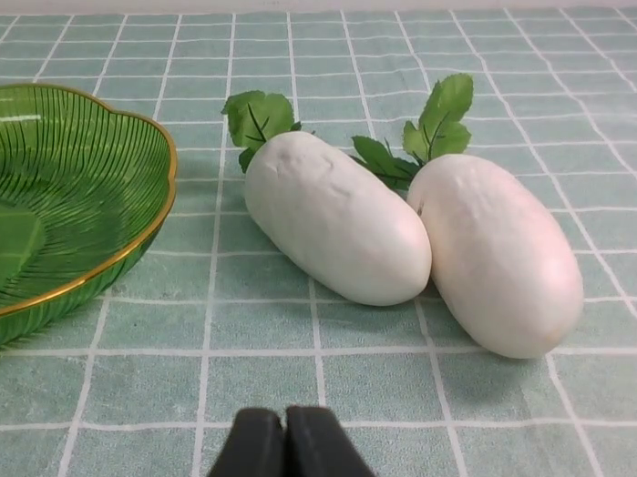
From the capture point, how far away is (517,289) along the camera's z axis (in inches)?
13.29

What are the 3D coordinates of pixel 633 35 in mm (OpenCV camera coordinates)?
(255, -165, 699)

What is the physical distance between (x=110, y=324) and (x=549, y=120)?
334mm

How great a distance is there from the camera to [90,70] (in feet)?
2.055

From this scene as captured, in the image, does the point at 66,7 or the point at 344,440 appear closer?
the point at 344,440

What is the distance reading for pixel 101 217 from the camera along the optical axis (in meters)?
0.442

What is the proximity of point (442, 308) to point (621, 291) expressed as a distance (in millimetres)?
87

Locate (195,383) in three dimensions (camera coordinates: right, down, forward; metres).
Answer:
(-0.051, 0.061, 0.342)

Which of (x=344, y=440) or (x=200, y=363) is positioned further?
(x=200, y=363)

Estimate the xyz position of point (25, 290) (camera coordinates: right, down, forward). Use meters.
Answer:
(-0.141, 0.025, 0.391)

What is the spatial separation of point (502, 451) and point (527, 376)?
0.046 meters

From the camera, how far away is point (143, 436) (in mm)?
317

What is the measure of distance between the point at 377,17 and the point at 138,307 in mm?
441

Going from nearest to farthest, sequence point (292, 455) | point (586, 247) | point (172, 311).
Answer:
point (292, 455) < point (172, 311) < point (586, 247)

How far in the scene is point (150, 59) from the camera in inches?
25.48

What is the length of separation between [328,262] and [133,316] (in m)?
0.094

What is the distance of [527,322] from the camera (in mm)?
333

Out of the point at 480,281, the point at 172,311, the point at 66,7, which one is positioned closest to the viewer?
the point at 480,281

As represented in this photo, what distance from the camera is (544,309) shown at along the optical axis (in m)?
0.332

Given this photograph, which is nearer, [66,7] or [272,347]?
[272,347]

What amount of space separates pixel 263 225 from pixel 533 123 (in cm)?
23.5

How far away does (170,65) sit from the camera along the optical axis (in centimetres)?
64.0

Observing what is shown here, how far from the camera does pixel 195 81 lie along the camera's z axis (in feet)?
2.012
